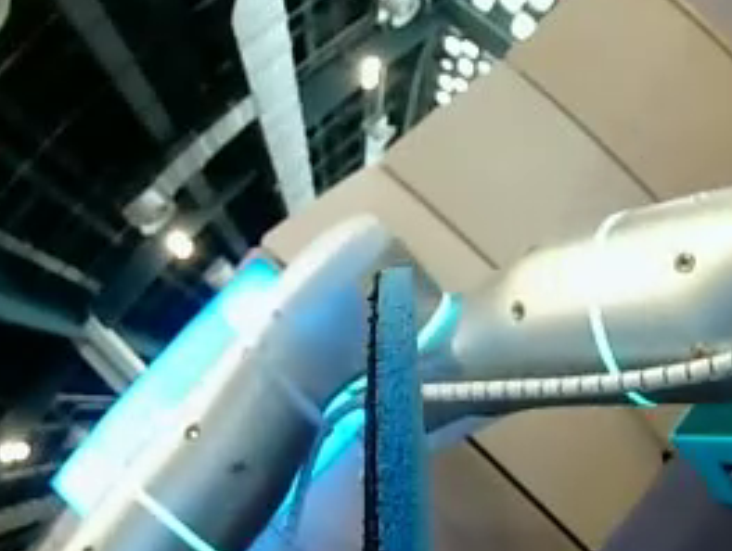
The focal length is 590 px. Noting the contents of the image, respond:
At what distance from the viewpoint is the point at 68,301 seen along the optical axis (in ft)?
20.536

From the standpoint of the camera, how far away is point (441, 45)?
667.4cm

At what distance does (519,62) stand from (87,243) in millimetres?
5367

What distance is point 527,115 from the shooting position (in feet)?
8.138

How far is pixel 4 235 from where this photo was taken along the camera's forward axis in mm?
5018

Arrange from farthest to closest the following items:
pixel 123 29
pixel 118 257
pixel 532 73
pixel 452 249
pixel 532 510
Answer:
pixel 118 257, pixel 123 29, pixel 532 73, pixel 452 249, pixel 532 510

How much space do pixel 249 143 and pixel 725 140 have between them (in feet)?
17.603

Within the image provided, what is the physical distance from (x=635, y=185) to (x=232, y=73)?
4637 mm

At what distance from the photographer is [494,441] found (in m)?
1.963

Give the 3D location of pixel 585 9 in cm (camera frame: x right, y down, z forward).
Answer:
(96.2, -132.1, 244.5)

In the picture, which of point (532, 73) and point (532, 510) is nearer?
point (532, 510)

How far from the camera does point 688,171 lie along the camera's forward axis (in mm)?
2357

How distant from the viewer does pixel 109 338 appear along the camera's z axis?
6366 millimetres

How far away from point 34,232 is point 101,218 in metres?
0.833

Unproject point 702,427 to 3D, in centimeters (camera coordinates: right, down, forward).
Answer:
(46.5, 18.7, 69.5)

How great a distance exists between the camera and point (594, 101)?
245.7 cm

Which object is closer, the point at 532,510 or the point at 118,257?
the point at 532,510

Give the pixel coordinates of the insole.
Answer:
[391, 482]
